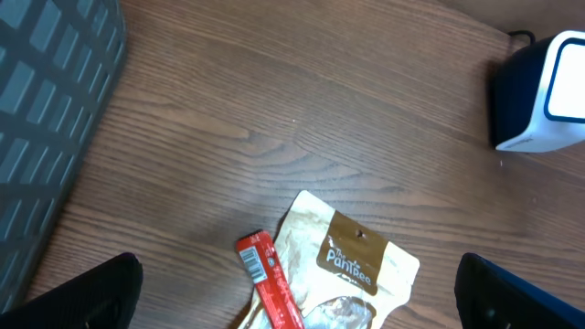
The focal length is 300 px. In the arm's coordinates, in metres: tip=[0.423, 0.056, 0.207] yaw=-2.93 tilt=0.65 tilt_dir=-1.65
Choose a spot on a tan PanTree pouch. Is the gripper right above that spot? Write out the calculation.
Tan PanTree pouch: at (350, 272)
Where the gripper would land: (246, 230)
Gap right in the image ≈ 0.101 m
Gap up in the image ≈ -0.040 m
Image right, in the arm's axes = (cos(yaw), sin(yaw)) = (cos(-2.93), sin(-2.93)) = (-0.978, -0.210)
Image up, in the arm's axes = (-sin(yaw), cos(yaw)) = (0.210, -0.978)
Move = gap right × image right + gap up × image up = 0.101 × (-0.978, -0.210) + (-0.040) × (0.210, -0.978) = (-0.107, 0.018) m
New position = tip + move = (0.423, 0.056) + (-0.107, 0.018) = (0.316, 0.074) m
Length of the move = √((-0.107)² + 0.018²) = 0.109 m
Lined up (within 0.02 m)? 0.109 ≥ 0.02, so no
